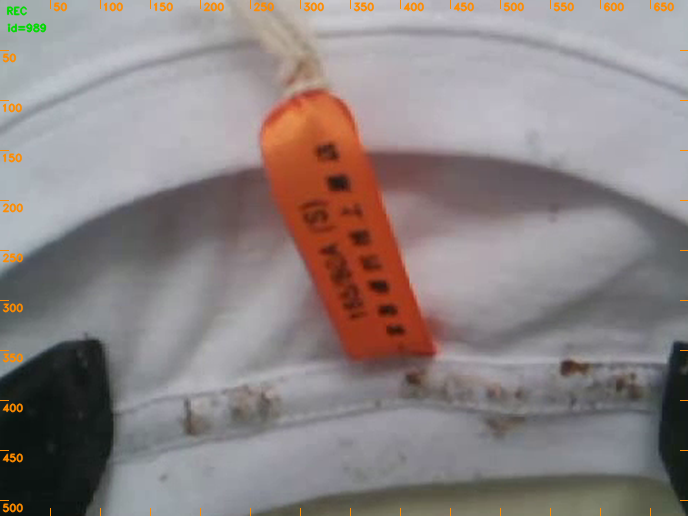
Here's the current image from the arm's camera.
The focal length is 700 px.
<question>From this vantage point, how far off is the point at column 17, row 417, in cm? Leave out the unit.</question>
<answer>9.7</answer>
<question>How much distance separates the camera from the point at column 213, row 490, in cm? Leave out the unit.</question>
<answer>12.7</answer>
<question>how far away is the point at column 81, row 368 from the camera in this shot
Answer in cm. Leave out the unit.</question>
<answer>11.2</answer>
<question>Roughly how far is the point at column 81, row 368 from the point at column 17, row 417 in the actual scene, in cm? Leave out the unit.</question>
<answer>1.6</answer>
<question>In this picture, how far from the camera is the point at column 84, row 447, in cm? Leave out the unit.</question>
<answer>11.5</answer>
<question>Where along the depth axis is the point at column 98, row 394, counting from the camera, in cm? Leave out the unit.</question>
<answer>11.9</answer>
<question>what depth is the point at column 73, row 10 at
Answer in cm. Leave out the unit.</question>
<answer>10.0</answer>
